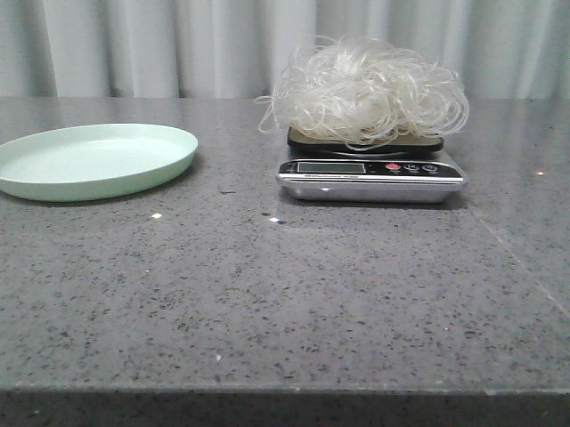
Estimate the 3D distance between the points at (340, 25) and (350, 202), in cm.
57.0
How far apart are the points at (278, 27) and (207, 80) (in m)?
0.161
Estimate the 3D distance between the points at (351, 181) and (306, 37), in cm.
46.9
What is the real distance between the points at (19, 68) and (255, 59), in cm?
41.2
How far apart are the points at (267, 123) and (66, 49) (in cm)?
36.7
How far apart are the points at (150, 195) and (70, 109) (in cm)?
52.8
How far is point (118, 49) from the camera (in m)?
0.801
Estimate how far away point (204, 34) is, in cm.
78.0
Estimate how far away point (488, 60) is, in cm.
80.7
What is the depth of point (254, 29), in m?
0.769
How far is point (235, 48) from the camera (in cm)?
74.0
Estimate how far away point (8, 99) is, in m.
0.770
